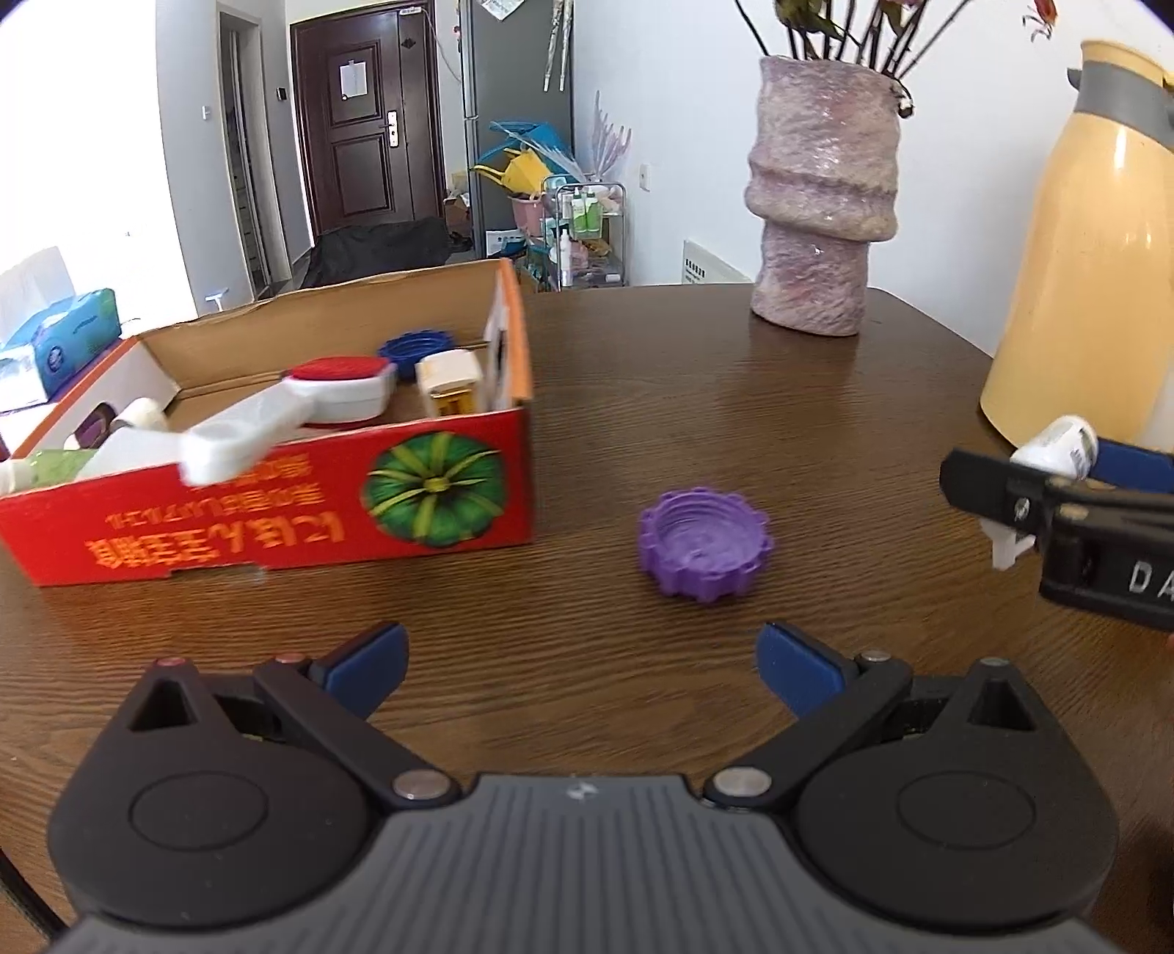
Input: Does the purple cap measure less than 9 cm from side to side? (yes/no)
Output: Yes
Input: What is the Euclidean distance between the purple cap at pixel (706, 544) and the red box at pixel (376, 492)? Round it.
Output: 13 cm
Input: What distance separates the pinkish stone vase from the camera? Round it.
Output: 33 cm
